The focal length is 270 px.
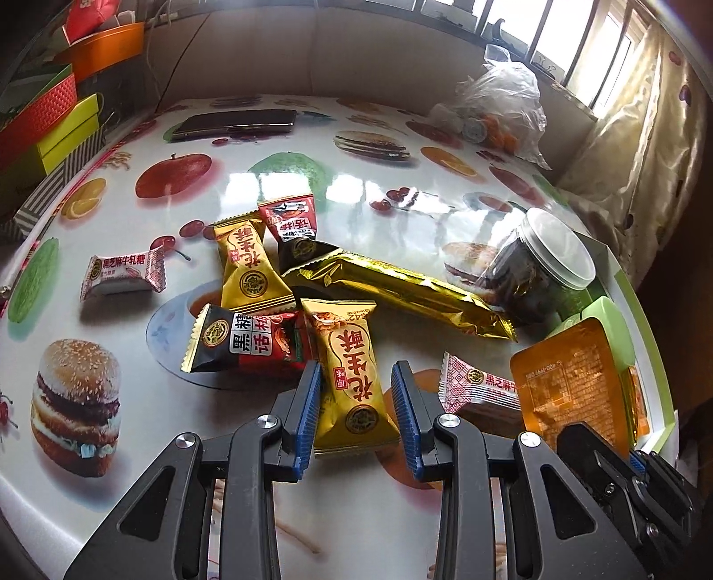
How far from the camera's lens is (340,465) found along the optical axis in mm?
109

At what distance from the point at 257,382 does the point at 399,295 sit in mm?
88

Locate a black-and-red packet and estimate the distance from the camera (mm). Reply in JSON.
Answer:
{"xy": [250, 341], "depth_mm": 111}

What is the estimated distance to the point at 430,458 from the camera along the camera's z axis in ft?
0.219

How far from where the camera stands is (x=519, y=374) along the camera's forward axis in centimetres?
11.6

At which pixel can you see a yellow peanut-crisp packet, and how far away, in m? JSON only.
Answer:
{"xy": [351, 374], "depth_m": 0.114}

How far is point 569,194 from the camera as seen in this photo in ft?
1.681

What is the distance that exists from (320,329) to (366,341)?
0.022 meters

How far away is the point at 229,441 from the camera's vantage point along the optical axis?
7.1cm

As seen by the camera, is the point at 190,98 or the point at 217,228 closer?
the point at 217,228

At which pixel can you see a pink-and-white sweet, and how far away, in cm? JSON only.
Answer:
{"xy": [122, 275], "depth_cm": 11.9}

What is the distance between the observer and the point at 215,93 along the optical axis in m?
0.360

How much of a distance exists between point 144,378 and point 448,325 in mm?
179

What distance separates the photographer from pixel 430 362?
0.146m

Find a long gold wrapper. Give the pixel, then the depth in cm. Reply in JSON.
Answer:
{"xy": [396, 290], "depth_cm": 15.0}

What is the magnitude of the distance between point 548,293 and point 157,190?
1.081 ft

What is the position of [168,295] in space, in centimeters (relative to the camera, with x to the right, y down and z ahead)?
(-11.2, -0.3, 13.7)

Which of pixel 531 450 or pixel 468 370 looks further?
pixel 468 370

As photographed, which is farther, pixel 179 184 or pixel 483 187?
pixel 483 187

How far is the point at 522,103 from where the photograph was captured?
31.1cm

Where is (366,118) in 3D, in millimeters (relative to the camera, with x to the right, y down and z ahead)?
(18, -280, 356)
